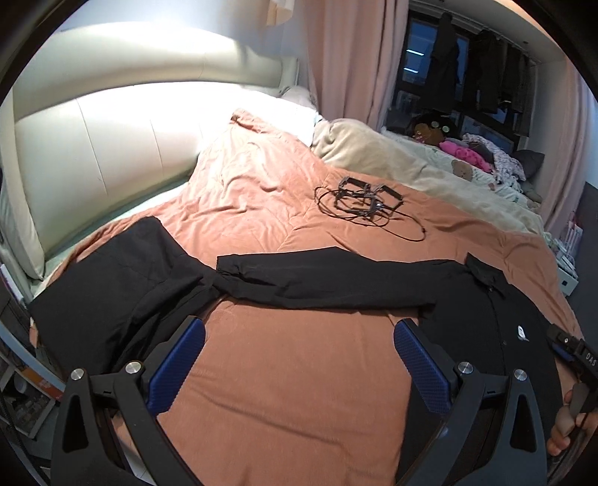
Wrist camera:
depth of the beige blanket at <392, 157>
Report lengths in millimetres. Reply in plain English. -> The range from the camera to the beige blanket at <392, 157> is 924 millimetres.
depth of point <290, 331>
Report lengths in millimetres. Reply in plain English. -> The range from the camera to point <290, 331> is 331 millimetres.
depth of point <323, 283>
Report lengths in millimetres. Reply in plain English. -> The range from the camera to point <323, 283> is 396 millimetres.
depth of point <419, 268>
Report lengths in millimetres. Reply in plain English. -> The range from the camera to point <419, 268> is 484 millimetres.
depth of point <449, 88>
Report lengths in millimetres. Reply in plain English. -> The range from the camera to point <449, 88> is 1142 millimetres.
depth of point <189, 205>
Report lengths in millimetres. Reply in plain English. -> The range from the camera to point <189, 205> is 577 millimetres.
